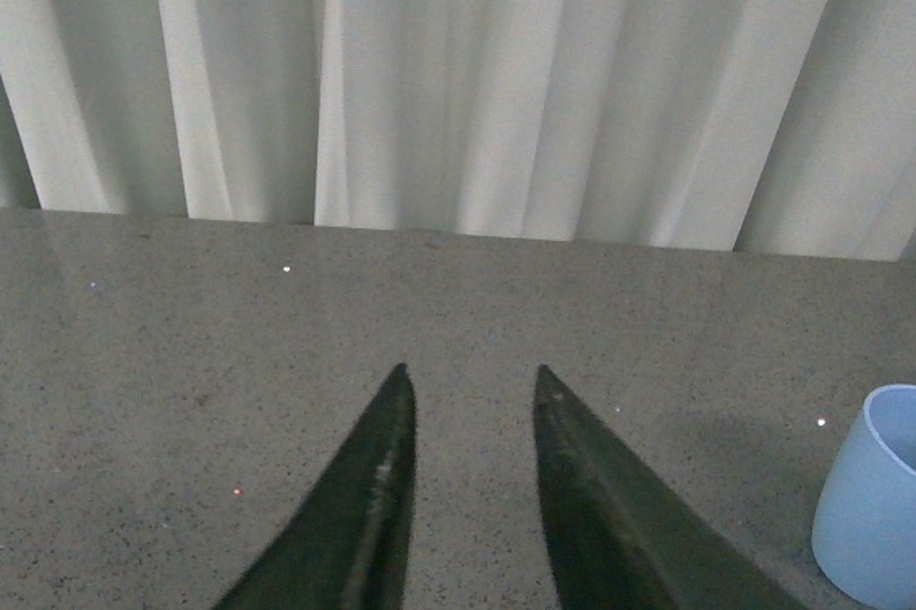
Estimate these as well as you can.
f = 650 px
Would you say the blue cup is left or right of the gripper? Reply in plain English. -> Right, I think.
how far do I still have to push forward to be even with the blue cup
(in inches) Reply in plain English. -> 5.2 inches from the fingertips.
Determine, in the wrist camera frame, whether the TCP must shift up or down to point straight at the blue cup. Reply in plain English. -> Nudge it down.
